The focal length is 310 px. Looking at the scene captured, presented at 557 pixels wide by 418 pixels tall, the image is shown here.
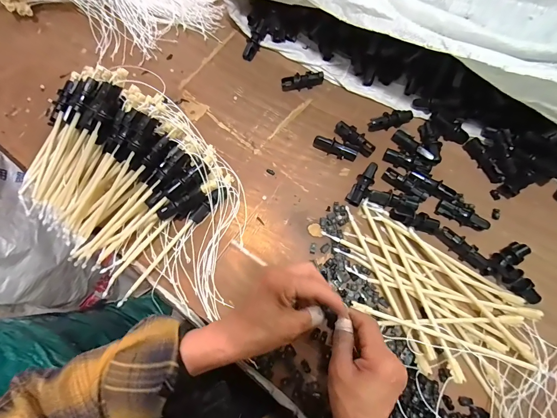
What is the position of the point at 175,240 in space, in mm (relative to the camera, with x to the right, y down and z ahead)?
(-142, 44, 425)

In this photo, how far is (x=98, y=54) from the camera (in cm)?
53.5

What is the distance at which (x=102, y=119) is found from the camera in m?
0.385

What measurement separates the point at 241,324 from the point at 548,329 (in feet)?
1.300

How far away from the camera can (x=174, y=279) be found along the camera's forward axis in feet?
1.367

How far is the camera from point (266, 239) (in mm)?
436

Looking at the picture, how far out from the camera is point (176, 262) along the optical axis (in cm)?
42.2

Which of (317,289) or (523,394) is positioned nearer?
(317,289)

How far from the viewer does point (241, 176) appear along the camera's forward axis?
18.29 inches

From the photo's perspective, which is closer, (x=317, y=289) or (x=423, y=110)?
(x=317, y=289)

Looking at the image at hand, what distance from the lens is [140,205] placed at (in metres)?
0.418

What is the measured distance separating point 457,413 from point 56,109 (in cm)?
67.7

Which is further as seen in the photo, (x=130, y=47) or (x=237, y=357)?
(x=130, y=47)

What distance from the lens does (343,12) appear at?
39.7cm

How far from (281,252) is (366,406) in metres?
0.207

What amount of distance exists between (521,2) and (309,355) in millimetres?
514

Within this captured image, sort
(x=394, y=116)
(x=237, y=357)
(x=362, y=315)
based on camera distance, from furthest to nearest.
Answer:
(x=394, y=116)
(x=362, y=315)
(x=237, y=357)

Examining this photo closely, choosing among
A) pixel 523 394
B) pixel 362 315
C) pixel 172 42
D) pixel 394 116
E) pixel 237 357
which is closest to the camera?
pixel 237 357

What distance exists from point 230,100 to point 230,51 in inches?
3.93

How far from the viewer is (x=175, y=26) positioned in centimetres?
53.9

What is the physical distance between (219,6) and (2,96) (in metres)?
0.402

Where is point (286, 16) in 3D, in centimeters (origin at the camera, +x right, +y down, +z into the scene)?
(1.3, -30.7, 49.4)

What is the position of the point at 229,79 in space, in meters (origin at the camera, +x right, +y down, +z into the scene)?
(-0.083, -0.218, 0.518)
